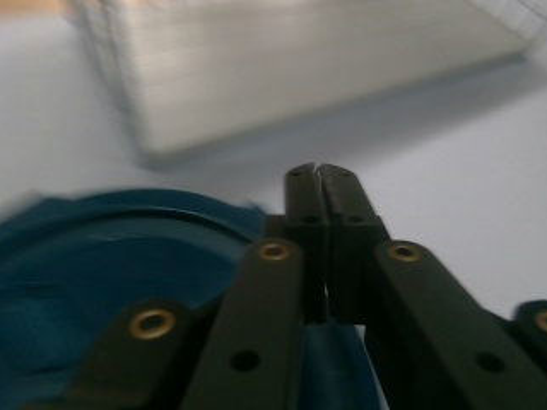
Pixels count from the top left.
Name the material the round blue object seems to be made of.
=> Plastic
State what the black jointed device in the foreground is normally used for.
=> It is a gripper used for grasping and moving objects.
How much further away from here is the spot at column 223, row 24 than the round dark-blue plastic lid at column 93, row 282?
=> 19.7 cm.
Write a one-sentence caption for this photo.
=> A black robot gripper with closed fingers hovers over a white surface beside a round blue object and a pale rectangular one.
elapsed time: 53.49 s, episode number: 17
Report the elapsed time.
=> 53.49 s
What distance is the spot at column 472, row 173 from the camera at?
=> 26.1 cm.
